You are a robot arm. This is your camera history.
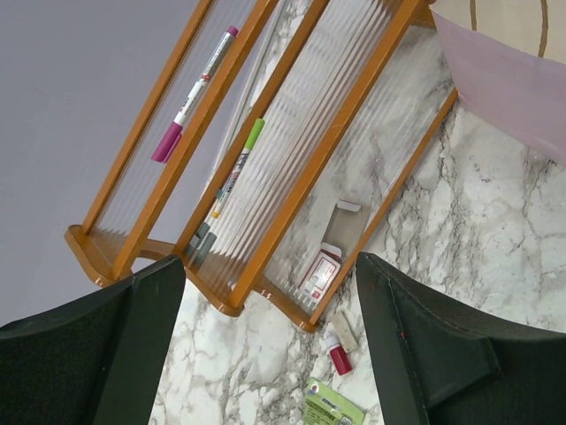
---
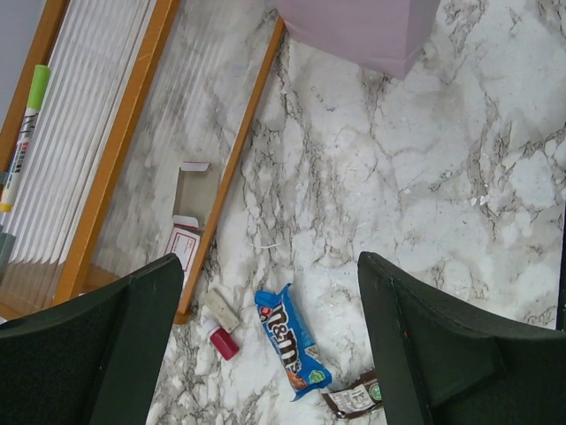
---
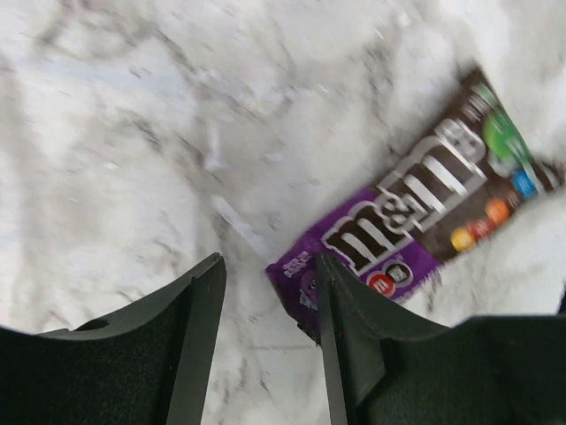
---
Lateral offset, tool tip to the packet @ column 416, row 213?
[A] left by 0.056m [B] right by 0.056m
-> B
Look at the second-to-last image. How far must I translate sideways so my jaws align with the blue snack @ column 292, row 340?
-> Right by 0.014m.
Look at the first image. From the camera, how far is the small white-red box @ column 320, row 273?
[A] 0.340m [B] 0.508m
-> B
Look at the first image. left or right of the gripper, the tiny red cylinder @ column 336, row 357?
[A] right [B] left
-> A
